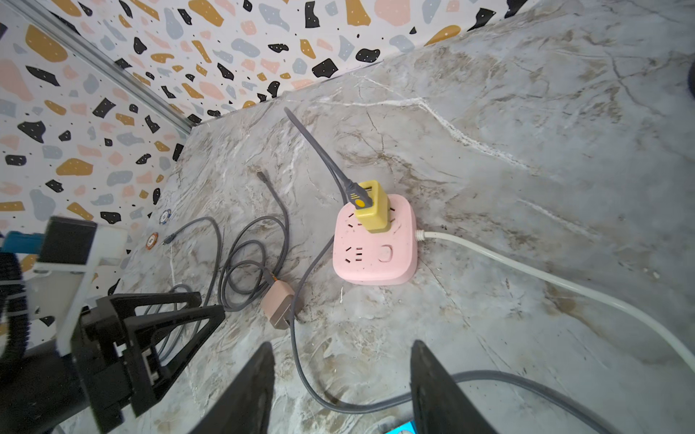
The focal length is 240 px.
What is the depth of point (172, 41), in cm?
54.4
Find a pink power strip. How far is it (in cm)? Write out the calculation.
Position in the image: (373, 258)
Endpoints: (334, 239), (415, 239)
Apparent size = 415 - 334 = 81 px
Actual size ~ 9.8 cm
Distance = focal length * actual size / apparent size = 240 * 9.8 / 81 = 29.0 cm
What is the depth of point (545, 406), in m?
0.188
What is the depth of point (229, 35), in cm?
50.8
